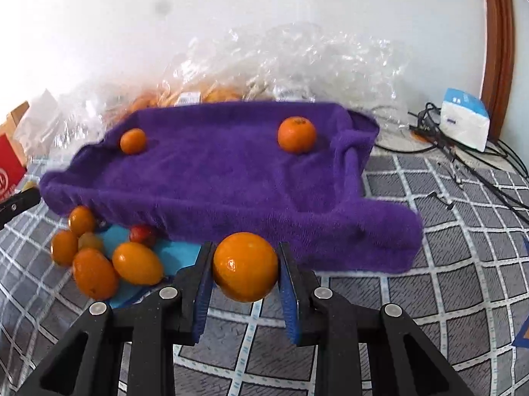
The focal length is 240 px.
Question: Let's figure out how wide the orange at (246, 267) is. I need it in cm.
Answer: about 3 centimeters

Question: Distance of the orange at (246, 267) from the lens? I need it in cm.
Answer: about 9 centimeters

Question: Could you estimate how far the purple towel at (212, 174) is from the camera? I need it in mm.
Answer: about 245 millimeters

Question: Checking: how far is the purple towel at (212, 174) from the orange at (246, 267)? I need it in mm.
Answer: about 162 millimeters

